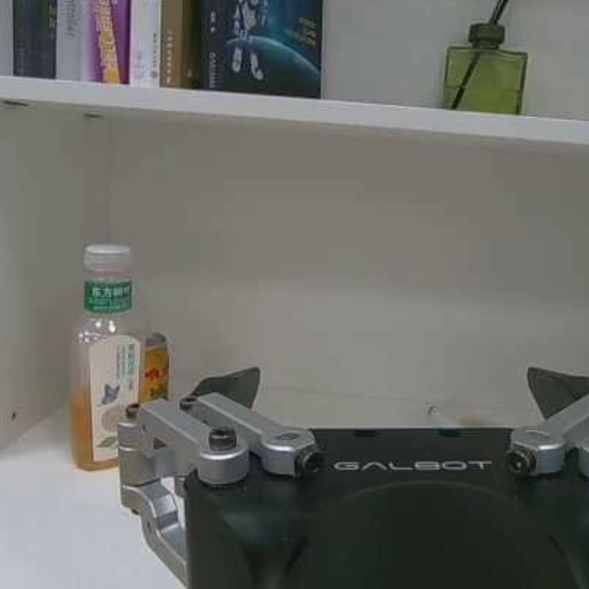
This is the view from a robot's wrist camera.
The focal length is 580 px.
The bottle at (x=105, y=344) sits 0.51 m from the camera.
